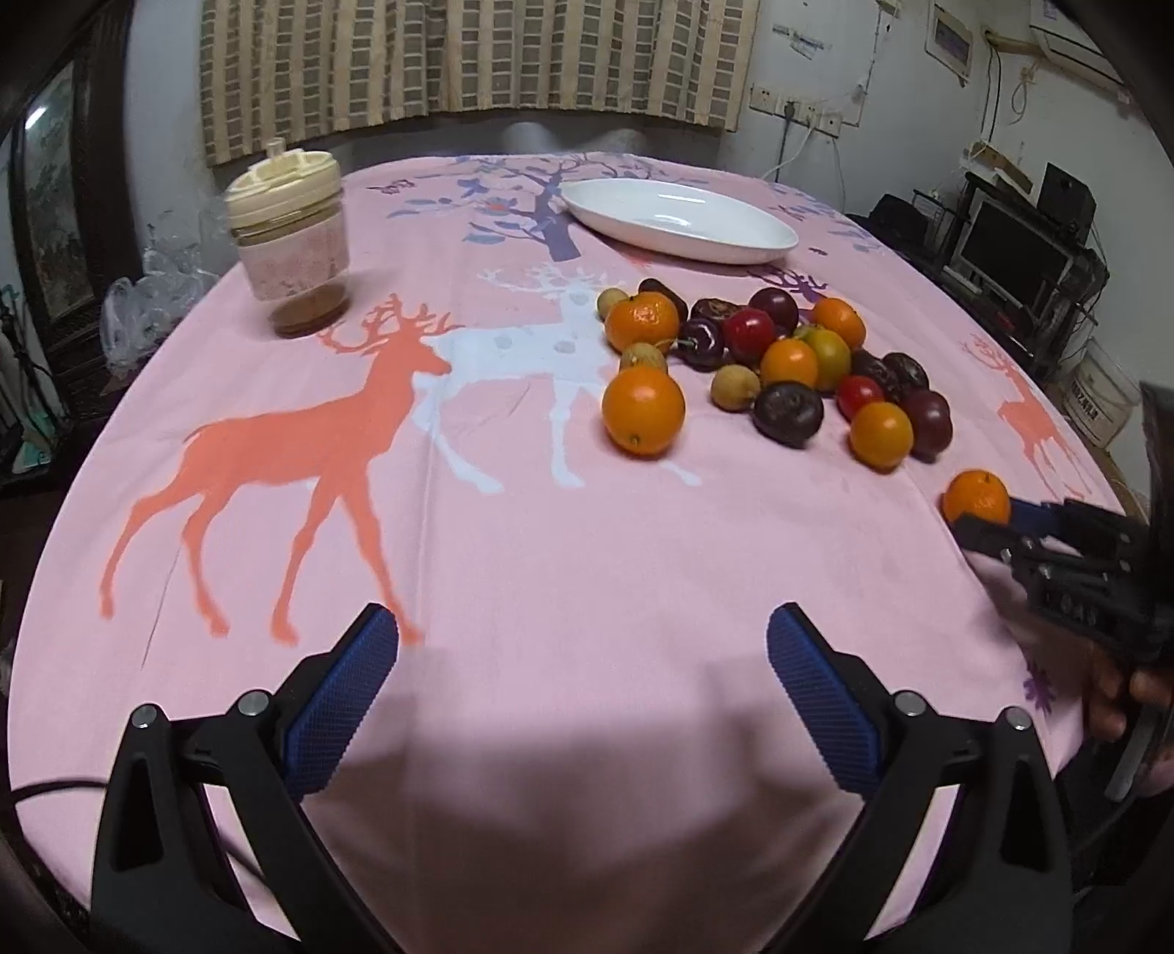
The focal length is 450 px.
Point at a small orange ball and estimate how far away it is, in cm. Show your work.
Location: (642, 405)
Opposite edges: (618, 445), (667, 373)
Size in the image = sqrt((667 - 618)**2 + (445 - 373)**2) = 87 px
Real size ~ 3.8 cm
Depth = focal length * real size / size in the image = 450 * 3.8 / 87 = 19.7 cm
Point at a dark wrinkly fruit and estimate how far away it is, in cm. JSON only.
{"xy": [789, 412], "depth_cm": 20.5}
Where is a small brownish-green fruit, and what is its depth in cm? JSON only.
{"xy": [735, 385], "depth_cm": 22.0}
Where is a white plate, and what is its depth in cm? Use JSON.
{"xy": [662, 216], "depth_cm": 45.5}
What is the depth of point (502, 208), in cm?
43.2
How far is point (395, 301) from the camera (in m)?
0.28
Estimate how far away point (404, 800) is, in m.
0.10
